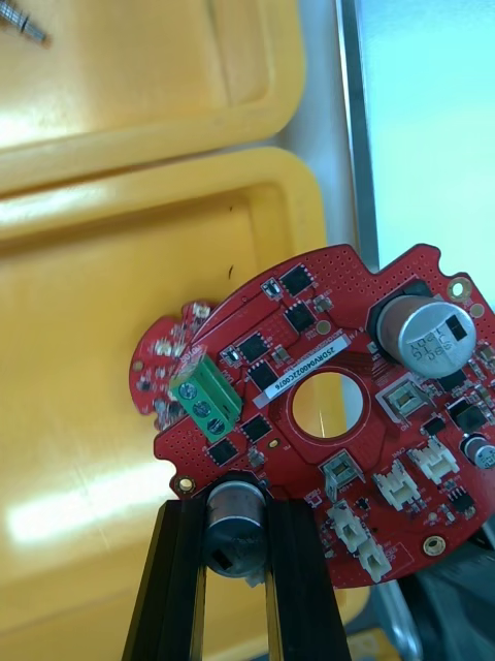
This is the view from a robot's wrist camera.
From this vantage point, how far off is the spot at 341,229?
I'd estimate 26.1 centimeters.
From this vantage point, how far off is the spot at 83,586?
I'd estimate 29.8 centimeters.
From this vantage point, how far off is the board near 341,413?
I'd estimate 21.9 centimeters.
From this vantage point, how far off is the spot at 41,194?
I'd estimate 16.2 centimeters.
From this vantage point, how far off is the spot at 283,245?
I'd estimate 20.5 centimeters.
